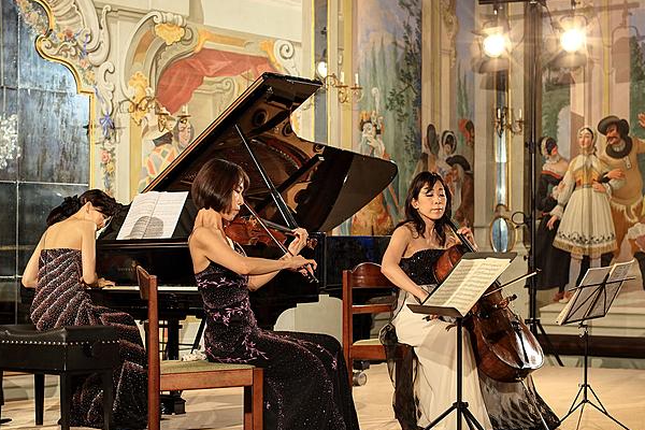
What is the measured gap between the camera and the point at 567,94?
10.6 metres

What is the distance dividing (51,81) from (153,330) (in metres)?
3.80

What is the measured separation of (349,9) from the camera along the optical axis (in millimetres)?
9819

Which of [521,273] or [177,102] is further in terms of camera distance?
[521,273]

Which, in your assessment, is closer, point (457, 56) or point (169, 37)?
point (169, 37)

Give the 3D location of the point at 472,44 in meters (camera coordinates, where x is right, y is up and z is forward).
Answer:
(1.41, 1.60, 10.97)

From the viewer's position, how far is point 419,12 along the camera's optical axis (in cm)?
1057

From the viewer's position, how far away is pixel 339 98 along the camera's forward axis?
378 inches

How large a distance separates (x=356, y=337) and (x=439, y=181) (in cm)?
188

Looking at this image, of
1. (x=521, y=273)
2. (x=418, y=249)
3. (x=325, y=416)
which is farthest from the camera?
(x=521, y=273)

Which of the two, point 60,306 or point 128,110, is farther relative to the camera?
point 128,110

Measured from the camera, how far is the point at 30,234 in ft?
24.9

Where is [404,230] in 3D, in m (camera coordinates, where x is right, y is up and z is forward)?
(0.40, -0.08, 5.63)

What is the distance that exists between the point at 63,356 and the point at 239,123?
61.0 inches

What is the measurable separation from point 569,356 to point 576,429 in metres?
4.29

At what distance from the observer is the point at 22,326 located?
586cm

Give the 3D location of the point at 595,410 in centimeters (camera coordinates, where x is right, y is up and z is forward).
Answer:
(152, -109, 648)

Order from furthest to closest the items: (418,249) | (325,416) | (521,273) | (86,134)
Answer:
1. (521,273)
2. (86,134)
3. (418,249)
4. (325,416)

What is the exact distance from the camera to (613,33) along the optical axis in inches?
414

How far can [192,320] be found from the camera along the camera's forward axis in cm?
855

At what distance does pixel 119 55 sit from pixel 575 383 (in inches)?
154

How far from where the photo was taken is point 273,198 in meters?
6.30

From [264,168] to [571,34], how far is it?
4.85 meters
